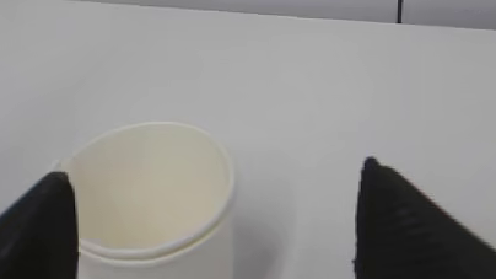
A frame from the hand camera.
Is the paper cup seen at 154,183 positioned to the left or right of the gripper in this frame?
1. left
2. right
1.
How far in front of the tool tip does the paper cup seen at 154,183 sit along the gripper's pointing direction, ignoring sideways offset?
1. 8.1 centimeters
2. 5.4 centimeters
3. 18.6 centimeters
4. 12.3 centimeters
4.
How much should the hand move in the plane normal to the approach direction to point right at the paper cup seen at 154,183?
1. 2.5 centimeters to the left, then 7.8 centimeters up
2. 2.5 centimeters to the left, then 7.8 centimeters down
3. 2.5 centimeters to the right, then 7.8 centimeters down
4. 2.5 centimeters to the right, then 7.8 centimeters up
2.
